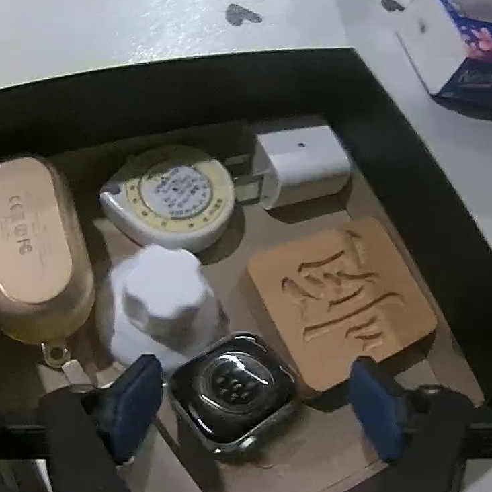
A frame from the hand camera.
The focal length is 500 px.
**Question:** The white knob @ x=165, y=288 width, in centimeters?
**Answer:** 2.8 centimeters

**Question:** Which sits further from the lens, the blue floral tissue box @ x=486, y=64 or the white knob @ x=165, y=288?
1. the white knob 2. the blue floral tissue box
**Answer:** 2

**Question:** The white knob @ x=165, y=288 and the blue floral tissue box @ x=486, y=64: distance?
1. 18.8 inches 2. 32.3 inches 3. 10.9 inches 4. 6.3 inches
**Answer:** 3

